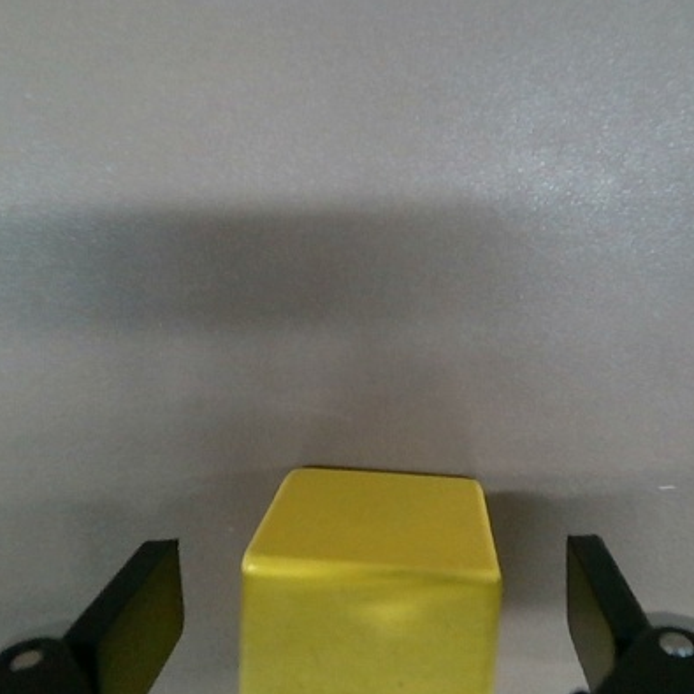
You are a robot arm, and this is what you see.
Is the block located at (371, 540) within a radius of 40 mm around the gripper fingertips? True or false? true
